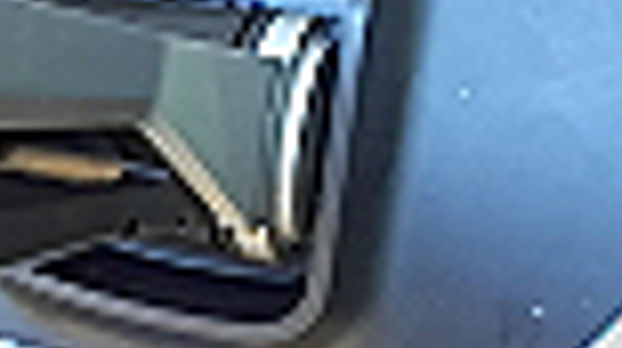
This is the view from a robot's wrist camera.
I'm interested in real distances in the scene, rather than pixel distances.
As the crow flies, the point at (367, 295) to the point at (496, 109) is twelve centimetres.
The picture puts the point at (367, 295) at a depth of thirty-nine centimetres.
In this image, the depth of the point at (432, 335) is roughly thirty-nine centimetres.
The camera sees the point at (4, 165) at a depth of twenty-six centimetres.
Between the point at (4, 165) and the point at (432, 335), the distance is twenty-three centimetres.
